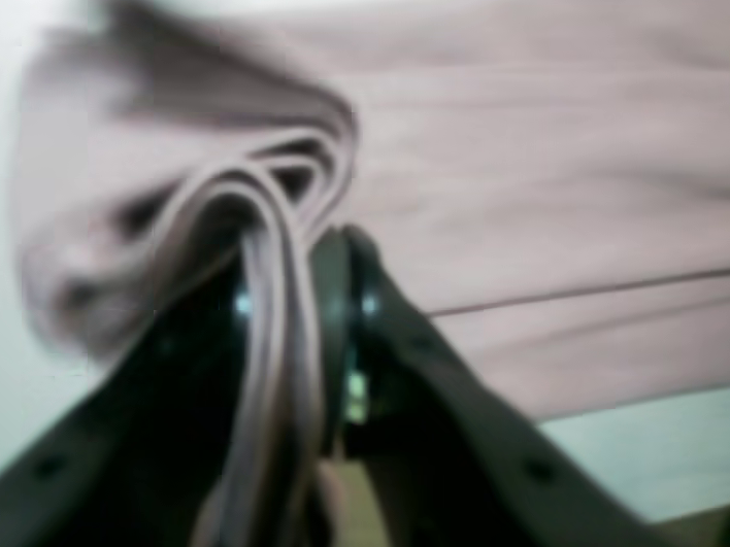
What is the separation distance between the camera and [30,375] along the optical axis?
17.2cm

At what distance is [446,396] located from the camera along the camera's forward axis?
0.248 feet

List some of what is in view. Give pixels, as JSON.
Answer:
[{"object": "shirt", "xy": [605, 171]}]

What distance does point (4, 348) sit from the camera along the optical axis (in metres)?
0.168

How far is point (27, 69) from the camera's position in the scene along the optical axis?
0.503 feet
